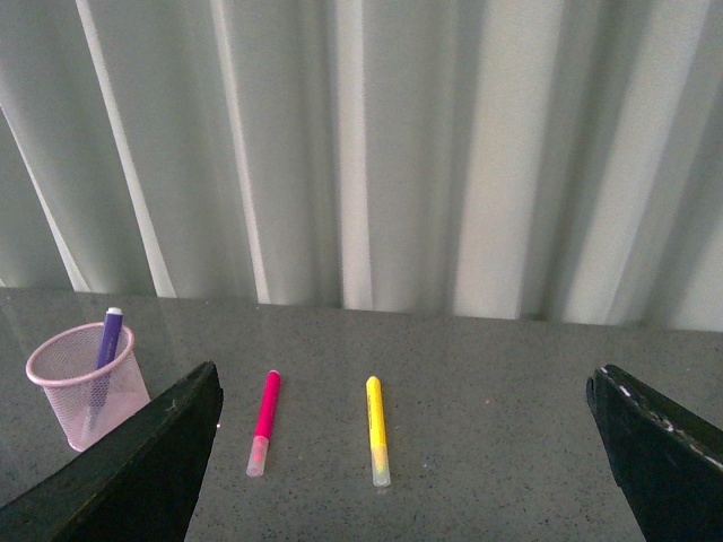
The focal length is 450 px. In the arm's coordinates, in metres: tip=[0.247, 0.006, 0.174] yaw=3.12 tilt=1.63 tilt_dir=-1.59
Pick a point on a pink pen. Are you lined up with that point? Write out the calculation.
Pink pen: at (257, 460)
Where the gripper would land if it went straight down: below the image
Gap right in the image: about -0.117 m
Gap up in the image: about 0.220 m
Image right, in the arm's axes = (cos(yaw), sin(yaw)) = (cos(3.12), sin(3.12)) = (-1.000, 0.022)
Image up, in the arm's axes = (-sin(yaw), cos(yaw)) = (-0.022, -1.000)
Move = gap right * image right + gap up * image up = -0.117 * (-1.000, 0.022) + 0.220 * (-0.022, -1.000) = (0.112, -0.223) m
Goal = tip + move = (0.247, 0.006) + (0.112, -0.223) = (0.359, -0.217) m
Distance to move = sqrt(0.112^2 + (-0.223)^2) = 0.250 m
Lined up (within 0.02 m)? 0.250 >= 0.02, so no
